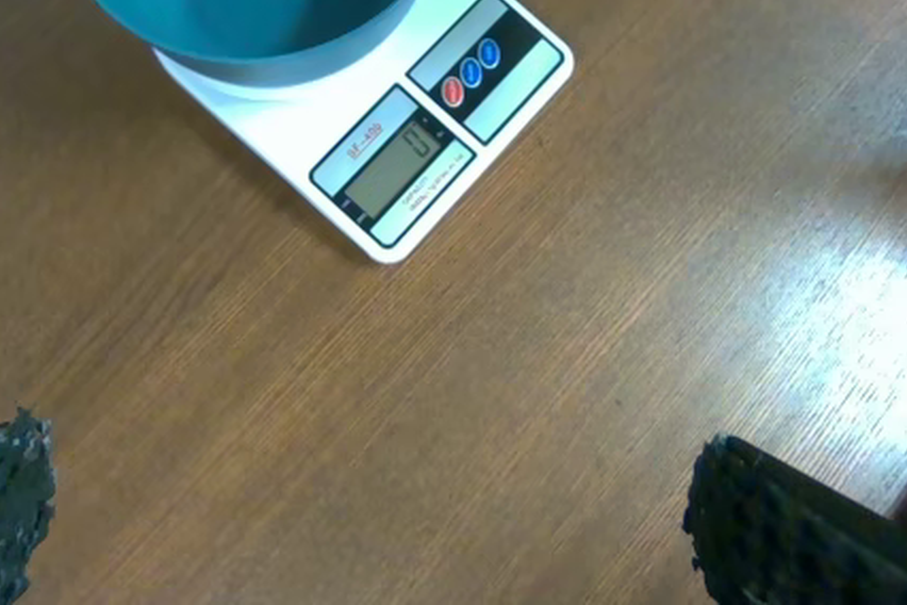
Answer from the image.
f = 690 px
How far laterally do the gripper fingers have to travel to be aligned with the white scale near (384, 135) in millimeters? right: 1
By how much should the gripper move forward to bring its tips level with the white scale in millimeters? Number only. 263
